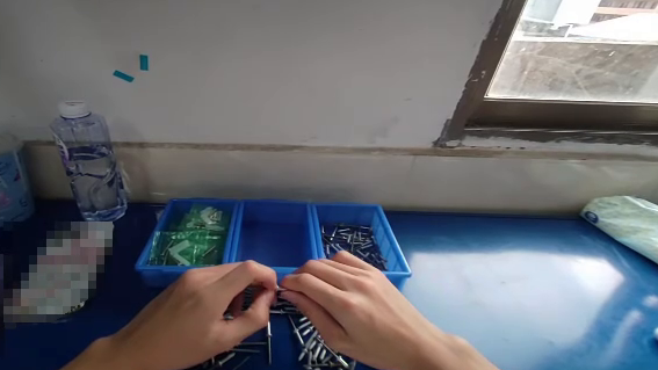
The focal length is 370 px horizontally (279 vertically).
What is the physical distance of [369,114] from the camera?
50.1cm

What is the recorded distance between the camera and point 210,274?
0.30 meters

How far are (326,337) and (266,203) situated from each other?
242 mm

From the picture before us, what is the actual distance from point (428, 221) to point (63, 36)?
610 millimetres

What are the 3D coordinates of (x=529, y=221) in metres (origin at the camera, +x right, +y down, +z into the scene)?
(0.305, 0.066, 0.649)

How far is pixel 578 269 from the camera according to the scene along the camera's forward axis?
1.800ft

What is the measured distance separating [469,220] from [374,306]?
0.36 meters

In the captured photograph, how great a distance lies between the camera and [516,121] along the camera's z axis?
63.4cm

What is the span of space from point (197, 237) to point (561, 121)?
24.52 inches

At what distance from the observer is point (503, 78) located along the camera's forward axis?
54.2cm

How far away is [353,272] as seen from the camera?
349 millimetres

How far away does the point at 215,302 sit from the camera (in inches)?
11.65

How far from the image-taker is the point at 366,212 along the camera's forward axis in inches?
21.34

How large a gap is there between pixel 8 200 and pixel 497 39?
26.75 inches

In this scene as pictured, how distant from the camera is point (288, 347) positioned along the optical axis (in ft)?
1.27

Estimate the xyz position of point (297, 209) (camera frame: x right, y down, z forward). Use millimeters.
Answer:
(-46, 41, 517)

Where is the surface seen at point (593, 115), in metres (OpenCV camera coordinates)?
(0.424, -0.157, 0.648)
